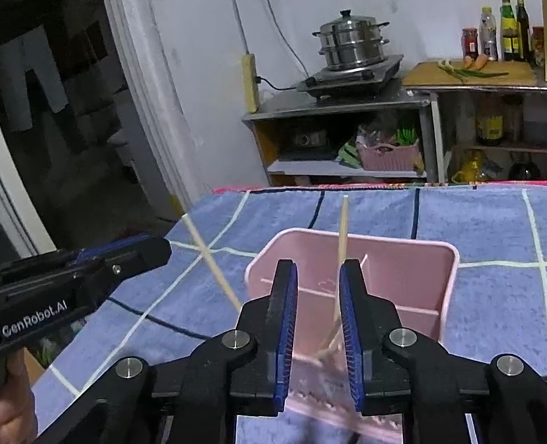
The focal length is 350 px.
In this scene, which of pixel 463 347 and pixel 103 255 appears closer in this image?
pixel 103 255

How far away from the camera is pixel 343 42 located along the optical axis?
1.145 metres

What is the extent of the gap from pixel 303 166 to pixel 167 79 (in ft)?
2.148

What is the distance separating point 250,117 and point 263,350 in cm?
136.2

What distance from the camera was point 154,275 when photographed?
54.7 cm

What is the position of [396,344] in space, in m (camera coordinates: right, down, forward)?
(0.029, 0.030, 0.077)

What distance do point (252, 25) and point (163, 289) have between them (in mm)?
1245

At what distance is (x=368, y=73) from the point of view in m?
1.053

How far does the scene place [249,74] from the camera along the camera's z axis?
1.310m

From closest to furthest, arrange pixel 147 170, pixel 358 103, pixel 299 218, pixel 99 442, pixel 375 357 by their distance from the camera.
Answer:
1. pixel 99 442
2. pixel 375 357
3. pixel 299 218
4. pixel 358 103
5. pixel 147 170

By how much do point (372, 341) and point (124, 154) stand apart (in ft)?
9.115

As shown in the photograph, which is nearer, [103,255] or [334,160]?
[103,255]

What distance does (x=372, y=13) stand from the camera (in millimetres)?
1299

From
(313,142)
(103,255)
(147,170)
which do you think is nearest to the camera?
(103,255)

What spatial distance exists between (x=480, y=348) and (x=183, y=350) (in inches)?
12.75

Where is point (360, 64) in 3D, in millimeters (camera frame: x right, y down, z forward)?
(312, -577, 1163)

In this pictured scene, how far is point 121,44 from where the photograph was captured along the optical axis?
1.100m

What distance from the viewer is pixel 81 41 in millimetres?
2454

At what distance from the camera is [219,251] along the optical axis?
0.551 m

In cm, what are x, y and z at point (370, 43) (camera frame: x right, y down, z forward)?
(34.7, -65.6, 113.3)

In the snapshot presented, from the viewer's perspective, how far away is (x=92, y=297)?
14.0 cm

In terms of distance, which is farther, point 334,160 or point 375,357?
point 334,160

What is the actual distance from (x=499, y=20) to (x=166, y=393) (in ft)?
5.050
